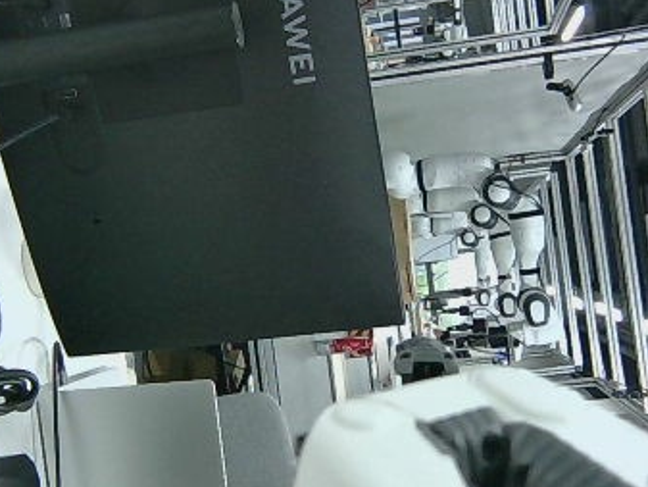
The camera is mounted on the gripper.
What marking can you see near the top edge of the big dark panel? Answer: It has pale capital letters reading 'AWEI', turned sideways.
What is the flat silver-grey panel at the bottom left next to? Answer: It is next to a darker grey rounded surface on its right.
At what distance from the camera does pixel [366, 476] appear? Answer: Around 8.6 cm.
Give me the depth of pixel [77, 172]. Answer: I'd estimate 74.5 cm.
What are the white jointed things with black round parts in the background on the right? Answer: They look like robot arms.
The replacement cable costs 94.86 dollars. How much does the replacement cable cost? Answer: 94.86 dollars
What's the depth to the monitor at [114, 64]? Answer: Roughly 63.6 cm from the viewpoint.
